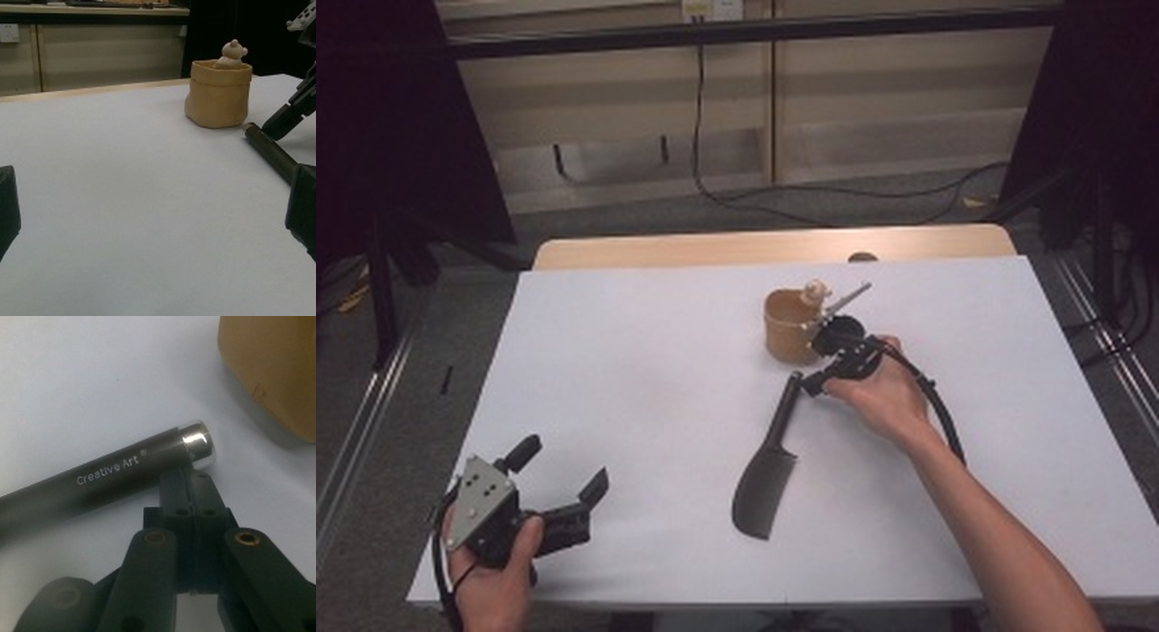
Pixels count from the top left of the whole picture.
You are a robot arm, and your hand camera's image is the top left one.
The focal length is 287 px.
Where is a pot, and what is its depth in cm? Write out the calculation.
Location: (219, 95)
Edges: (213, 126), (220, 69)
Size in pixels = √((220 − 213)² + (126 − 69)²) = 57 px
True size ≈ 7.3 cm
Distance from the camera = focal length × true size ÷ size in pixels = 287 × 7.3 ÷ 57 = 36.8 cm
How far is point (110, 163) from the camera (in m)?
0.291
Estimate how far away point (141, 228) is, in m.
0.215
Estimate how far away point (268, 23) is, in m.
1.131
